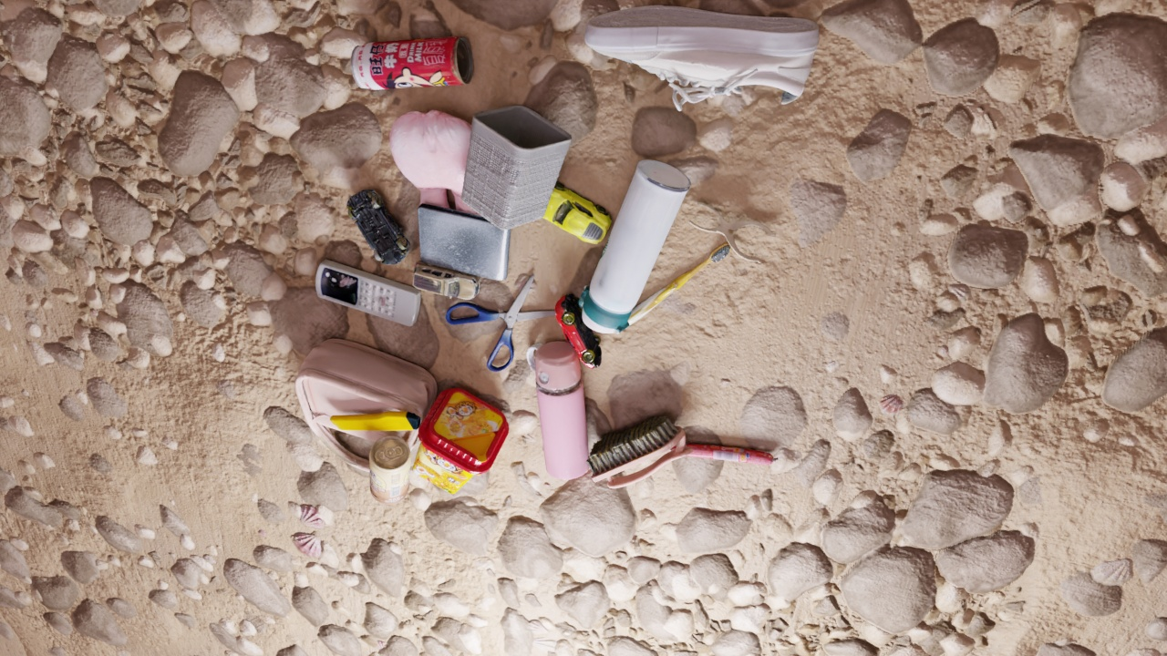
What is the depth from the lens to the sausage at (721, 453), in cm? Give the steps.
Opposite edges: (682, 449), (774, 458)
True size parallel to the image plane ≈ 13.0 cm
Apparent size = √((774 − 682)² + (458 − 449)²) = 92 px
Focal length ≈ 840 px
Distance = focal length × true size / apparent size = 840 × 13.0 / 92 = 118.7 cm
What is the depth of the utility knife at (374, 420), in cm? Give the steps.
Opposite edges: (329, 421), (420, 421)
True size parallel to the image plane ≈ 12.8 cm
Apparent size = 420 − 329 = 91 px
Distance = focal length × true size / apparent size = 840 × 12.8 / 91 = 118.2 cm
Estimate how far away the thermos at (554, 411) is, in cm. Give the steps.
Opposite edges: (550, 341), (574, 479)
True size parallel to the image plane ≈ 19.6 cm
Apparent size = √((574 − 550)² + (479 − 341)²) = 140 px
Distance = focal length × true size / apparent size = 840 × 19.6 / 140 = 117.6 cm
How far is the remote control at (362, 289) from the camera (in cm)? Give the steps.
Opposite edges: (315, 275), (420, 310)
True size parallel to the image plane ≈ 15.4 cm
Apparent size = √((420 − 315)² + (310 − 275)²) = 111 px
Distance = focal length × true size / apparent size = 840 × 15.4 / 111 = 116.5 cm
